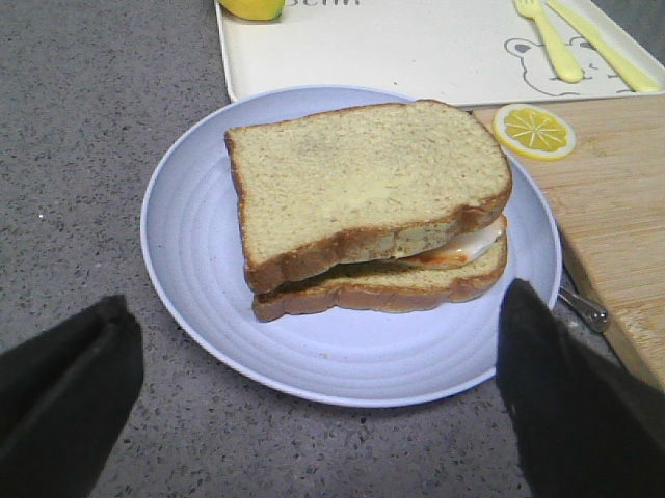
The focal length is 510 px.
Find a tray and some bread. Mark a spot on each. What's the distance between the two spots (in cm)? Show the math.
Tray: at (464, 54), depth ≈ 45.3 cm
Bread: at (368, 182), depth ≈ 25.3 cm
Gap across the image ≈ 16.4 cm
Depth gap = 45.3 - 25.3 = 20.0 cm
Straight-line distance = √(gap across the image² + depth gap²) = √(16.4² + 20.0²) = 25.9 cm
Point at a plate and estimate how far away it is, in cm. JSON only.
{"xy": [336, 357], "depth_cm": 24.7}
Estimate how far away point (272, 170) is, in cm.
26.8
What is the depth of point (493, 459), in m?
0.228
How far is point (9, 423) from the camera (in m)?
0.066
